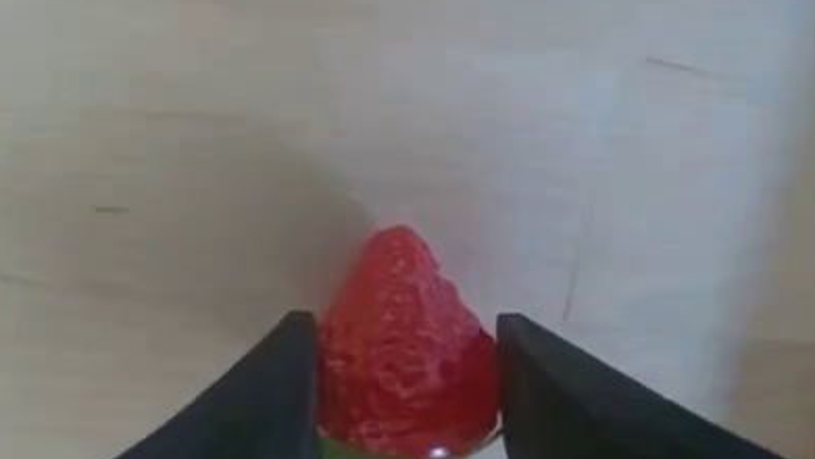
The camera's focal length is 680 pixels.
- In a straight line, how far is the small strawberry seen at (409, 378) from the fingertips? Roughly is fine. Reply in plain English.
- Measured from the fingertips, the small strawberry seen at (409, 378) is 0.01 m away.
